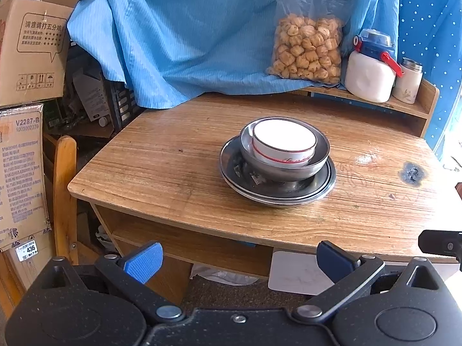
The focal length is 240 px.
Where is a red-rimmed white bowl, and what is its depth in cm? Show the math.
Location: (282, 142)
Opposite edges: (252, 142), (316, 144)
Apparent span = sqrt((316 - 252)^2 + (144 - 142)^2) = 64 px
Actual span: about 8.5 cm
Depth = focal length * actual span / apparent span = 240 * 8.5 / 64 = 31.9 cm
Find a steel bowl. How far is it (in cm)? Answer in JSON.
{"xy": [282, 174], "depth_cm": 29.2}
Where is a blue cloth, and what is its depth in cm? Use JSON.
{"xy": [178, 33], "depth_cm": 47.9}
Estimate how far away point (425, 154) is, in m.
0.424
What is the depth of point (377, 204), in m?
0.314
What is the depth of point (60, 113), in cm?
57.9
